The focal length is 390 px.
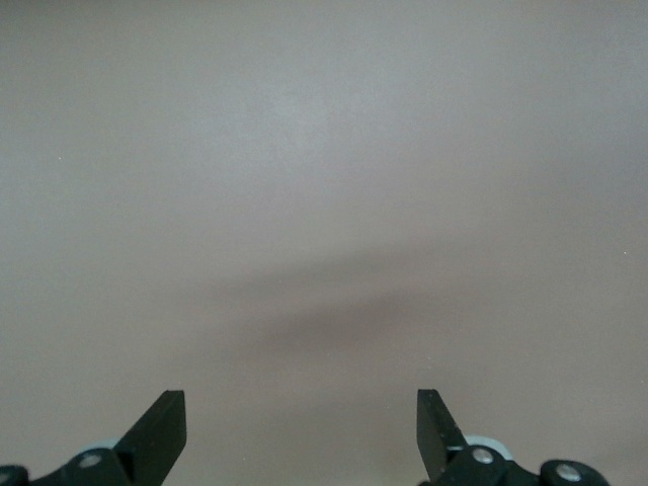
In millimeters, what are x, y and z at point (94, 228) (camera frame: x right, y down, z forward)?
(-334, -27, 559)

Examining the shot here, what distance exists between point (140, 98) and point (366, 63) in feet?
1.021

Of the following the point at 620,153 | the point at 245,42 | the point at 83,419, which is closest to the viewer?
the point at 245,42

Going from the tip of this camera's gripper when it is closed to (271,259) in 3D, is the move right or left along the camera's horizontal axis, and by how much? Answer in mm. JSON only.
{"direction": "left", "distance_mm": 71}

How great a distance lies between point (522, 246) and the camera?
0.586 metres

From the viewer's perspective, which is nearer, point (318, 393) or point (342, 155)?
point (342, 155)

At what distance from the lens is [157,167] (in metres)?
0.548

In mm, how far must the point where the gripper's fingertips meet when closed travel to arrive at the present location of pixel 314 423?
512

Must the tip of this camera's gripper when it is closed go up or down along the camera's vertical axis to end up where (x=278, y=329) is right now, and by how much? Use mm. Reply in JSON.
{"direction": "down", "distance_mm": 63}

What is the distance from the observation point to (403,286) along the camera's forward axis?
59.1 cm

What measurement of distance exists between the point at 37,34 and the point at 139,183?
22.4cm

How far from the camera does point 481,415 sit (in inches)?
24.96

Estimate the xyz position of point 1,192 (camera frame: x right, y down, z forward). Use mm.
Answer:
(-457, -77, 546)

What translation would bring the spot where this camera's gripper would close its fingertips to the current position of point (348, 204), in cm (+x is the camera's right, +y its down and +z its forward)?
(4.2, -12.5, 40.2)

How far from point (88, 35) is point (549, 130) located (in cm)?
64.4

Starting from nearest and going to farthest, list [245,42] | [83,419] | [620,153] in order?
[245,42], [620,153], [83,419]

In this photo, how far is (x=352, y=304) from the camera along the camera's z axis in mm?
593

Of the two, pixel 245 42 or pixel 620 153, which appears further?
pixel 620 153

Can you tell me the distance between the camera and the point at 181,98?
53.2 centimetres

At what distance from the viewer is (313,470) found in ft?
2.105

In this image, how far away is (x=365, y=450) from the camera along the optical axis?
25.13 inches

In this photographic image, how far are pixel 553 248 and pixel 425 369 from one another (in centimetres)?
26.7

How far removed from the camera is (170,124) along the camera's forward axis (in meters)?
0.538

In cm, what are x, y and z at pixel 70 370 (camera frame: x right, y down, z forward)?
(-39.3, 18.8, 59.6)

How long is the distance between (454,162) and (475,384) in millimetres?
350

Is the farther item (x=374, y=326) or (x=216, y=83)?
(x=374, y=326)

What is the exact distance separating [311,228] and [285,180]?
77 millimetres
